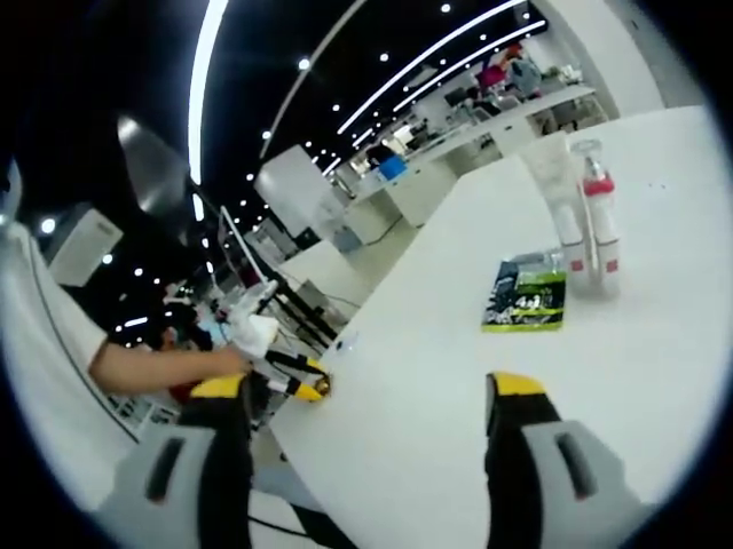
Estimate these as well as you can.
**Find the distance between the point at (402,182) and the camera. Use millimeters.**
2735

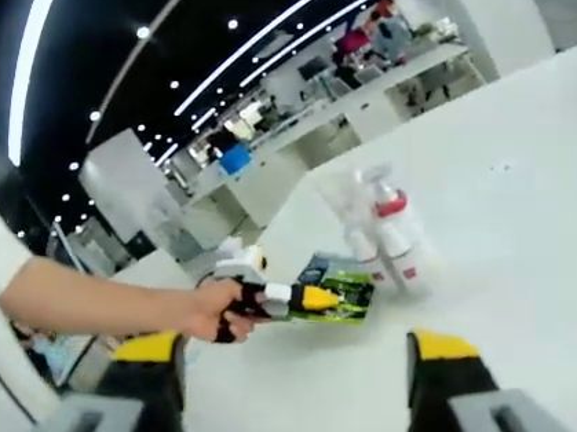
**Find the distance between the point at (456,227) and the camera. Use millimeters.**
386

